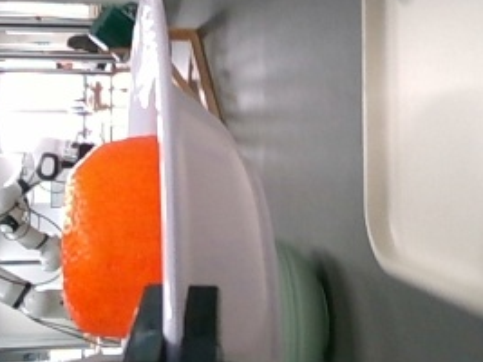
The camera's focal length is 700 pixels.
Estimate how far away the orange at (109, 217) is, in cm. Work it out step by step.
Real size ≈ 6.1 cm
Edge pixels: (108, 143), (113, 340)
Size in the image = √((113 − 108)² + (340 − 143)²) = 197 px
Distance = focal length × real size ÷ size in the image = 700 × 6.1 ÷ 197 = 21.7 cm
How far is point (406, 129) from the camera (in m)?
0.40
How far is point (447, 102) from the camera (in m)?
0.36
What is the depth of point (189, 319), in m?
0.14
